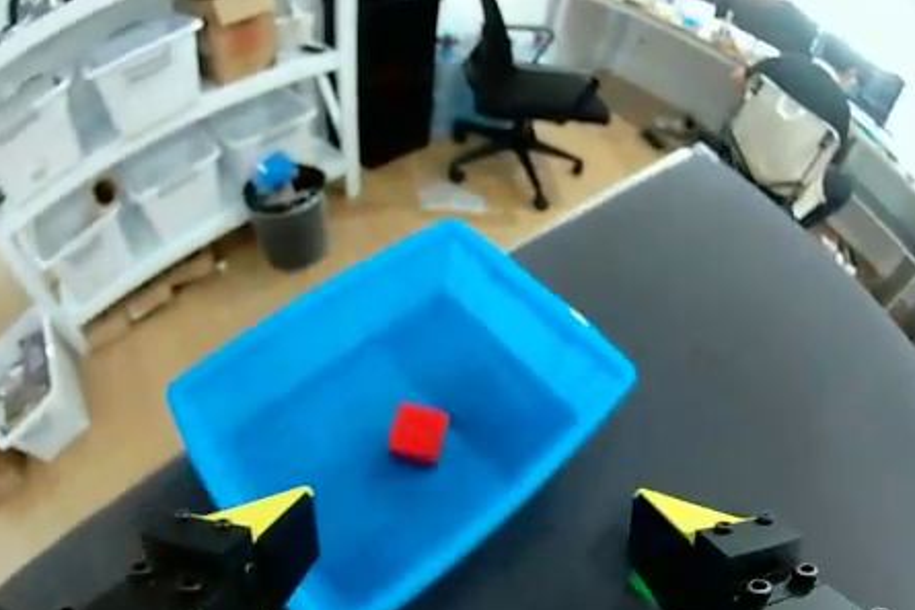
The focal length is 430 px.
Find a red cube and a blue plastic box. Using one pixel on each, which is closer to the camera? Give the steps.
Red cube: pixel (420, 428), depth ≈ 25.3 cm
Blue plastic box: pixel (438, 325), depth ≈ 33.2 cm
Compare the depths: 25.3 < 33.2
Closer: red cube
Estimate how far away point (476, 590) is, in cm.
23.0
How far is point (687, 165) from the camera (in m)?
0.56
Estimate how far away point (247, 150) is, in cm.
105.5
